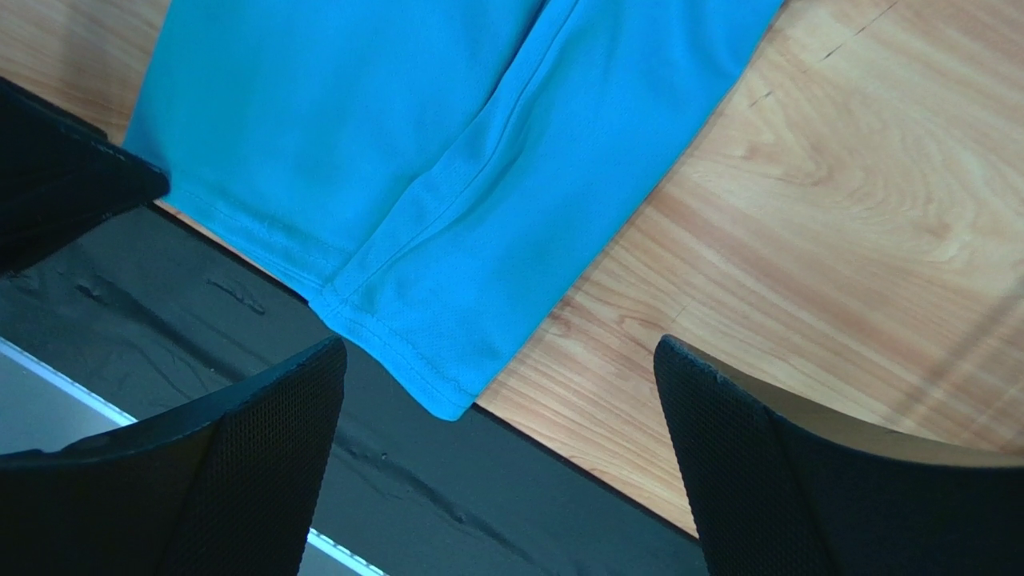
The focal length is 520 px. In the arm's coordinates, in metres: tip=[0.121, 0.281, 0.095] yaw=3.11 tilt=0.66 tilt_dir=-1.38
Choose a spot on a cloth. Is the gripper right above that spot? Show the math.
Cloth: pixel (418, 146)
Spot straight below the gripper: (537, 282)
Gap right in the image ≈ -0.050 m
Gap up in the image ≈ 0.058 m
Image right, in the arm's axes = (cos(yaw), sin(yaw)) = (cos(3.11), sin(3.11)) = (-1.000, 0.032)
Image up, in the arm's axes = (-sin(yaw), cos(yaw)) = (-0.032, -1.000)
Move = gap right × image right + gap up × image up = -0.050 × (-1.000, 0.032) + 0.058 × (-0.032, -1.000) = (0.048, -0.060) m
Target = tip + move = (0.121, 0.281) + (0.048, -0.060) = (0.169, 0.221) m
Length of the move = √(0.048² + (-0.060)²) = 0.077 m
Lined up (within 0.02 m)? 0.077 ≥ 0.02, so no
